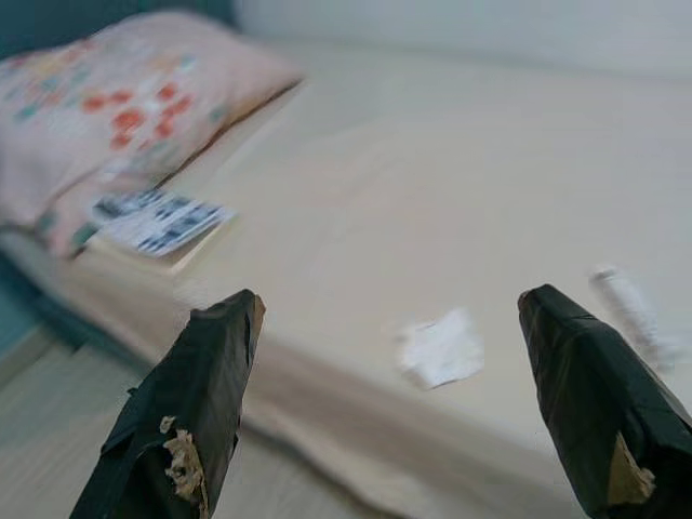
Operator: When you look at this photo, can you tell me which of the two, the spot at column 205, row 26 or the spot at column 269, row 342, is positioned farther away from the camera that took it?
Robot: the spot at column 205, row 26
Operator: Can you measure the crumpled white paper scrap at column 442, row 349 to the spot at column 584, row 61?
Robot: 0.777m
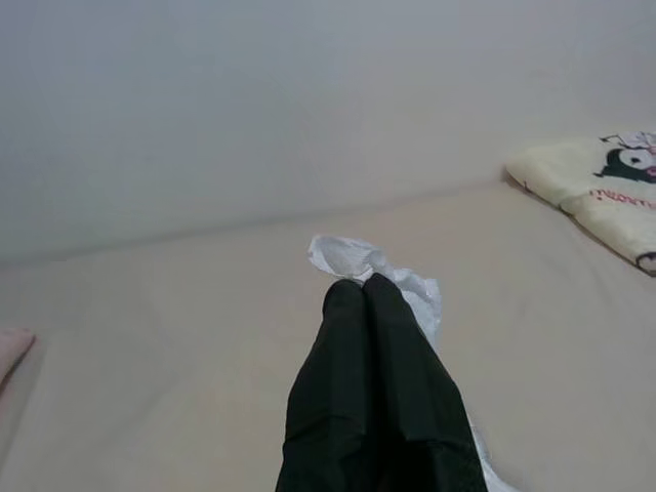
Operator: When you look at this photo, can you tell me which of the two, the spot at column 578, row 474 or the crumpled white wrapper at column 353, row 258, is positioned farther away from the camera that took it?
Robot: the spot at column 578, row 474
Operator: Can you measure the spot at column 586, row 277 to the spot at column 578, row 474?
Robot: 0.349m
